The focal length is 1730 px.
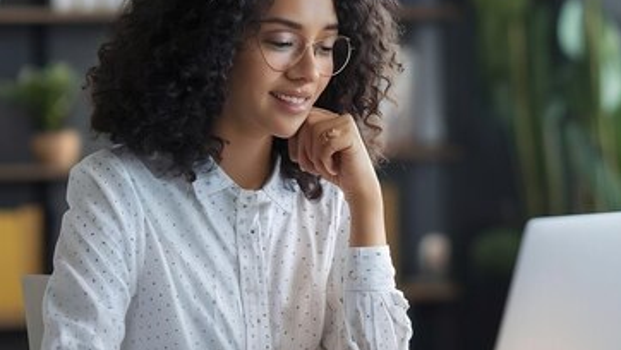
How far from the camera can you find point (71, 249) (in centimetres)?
207

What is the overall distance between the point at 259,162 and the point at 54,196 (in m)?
2.82

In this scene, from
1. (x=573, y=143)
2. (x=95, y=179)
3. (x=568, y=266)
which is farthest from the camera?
(x=573, y=143)

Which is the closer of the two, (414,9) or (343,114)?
(343,114)

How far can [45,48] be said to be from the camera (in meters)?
4.96

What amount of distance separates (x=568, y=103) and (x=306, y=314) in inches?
97.7

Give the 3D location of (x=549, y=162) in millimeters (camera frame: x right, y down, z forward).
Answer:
(653, -35, 4711)

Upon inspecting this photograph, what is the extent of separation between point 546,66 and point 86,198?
271cm

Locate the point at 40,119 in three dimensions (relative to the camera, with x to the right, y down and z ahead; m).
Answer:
(-0.74, -0.15, 4.77)

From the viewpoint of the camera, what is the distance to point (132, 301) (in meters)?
2.20

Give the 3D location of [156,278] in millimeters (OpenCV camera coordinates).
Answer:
(-194, 131, 2186)

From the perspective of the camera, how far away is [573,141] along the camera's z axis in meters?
4.50

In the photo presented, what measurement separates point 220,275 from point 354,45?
368mm

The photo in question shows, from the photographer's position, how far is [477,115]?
5088mm

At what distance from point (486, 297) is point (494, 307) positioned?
4 cm

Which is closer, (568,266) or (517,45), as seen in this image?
(568,266)

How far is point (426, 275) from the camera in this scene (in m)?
5.07

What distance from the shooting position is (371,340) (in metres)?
2.16

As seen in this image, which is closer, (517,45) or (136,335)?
(136,335)

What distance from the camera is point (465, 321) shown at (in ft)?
16.8

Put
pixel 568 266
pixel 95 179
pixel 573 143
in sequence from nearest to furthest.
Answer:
pixel 568 266
pixel 95 179
pixel 573 143

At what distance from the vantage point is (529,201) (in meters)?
4.83

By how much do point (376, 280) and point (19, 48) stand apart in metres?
2.99
